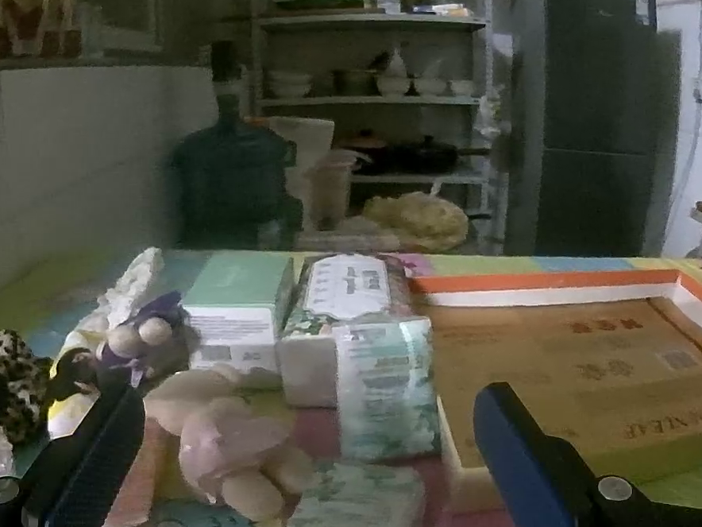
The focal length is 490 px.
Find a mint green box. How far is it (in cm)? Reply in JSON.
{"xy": [236, 301], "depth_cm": 29.7}
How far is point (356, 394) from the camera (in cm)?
23.7
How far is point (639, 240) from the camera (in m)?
1.91
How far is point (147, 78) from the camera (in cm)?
91.9
